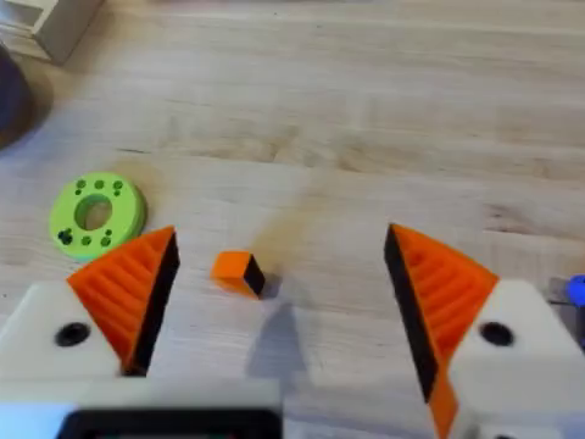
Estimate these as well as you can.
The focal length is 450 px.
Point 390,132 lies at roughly 450 millimeters from the camera.
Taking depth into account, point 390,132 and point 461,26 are 155 millimeters apart.
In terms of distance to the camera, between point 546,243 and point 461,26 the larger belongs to point 461,26.
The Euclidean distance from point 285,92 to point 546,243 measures 288 millimeters.
